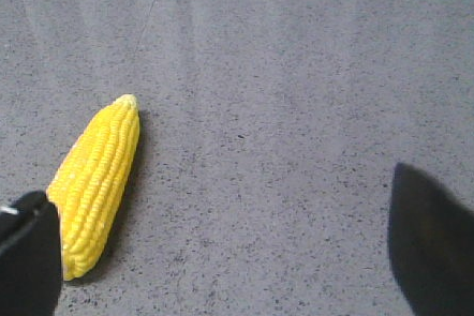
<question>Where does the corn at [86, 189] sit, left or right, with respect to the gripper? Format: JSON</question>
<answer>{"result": "left"}</answer>
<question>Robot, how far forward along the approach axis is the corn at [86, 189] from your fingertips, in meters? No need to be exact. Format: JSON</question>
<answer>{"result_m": 0.21}</answer>
